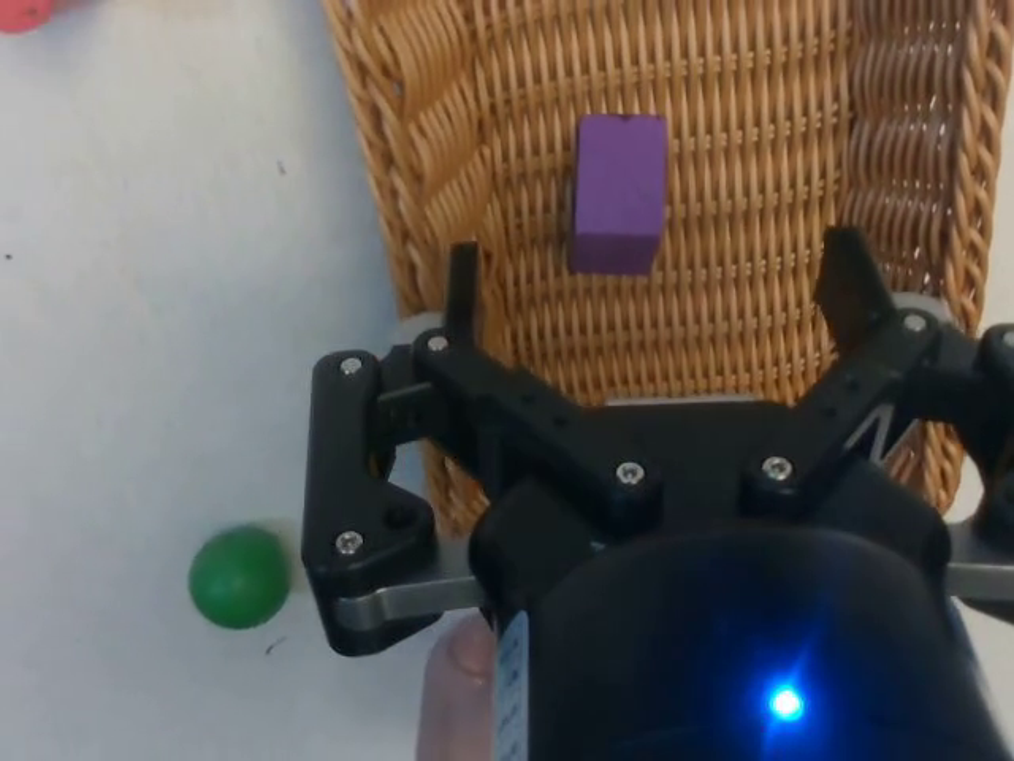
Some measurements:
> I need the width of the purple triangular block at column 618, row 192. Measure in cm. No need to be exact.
3
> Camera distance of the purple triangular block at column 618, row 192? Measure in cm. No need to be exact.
32
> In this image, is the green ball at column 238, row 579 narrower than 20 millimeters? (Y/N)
N.
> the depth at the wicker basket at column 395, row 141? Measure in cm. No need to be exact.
29
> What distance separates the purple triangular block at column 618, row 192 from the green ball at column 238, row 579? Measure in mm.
232
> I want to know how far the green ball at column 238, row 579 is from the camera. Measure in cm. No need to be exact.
42
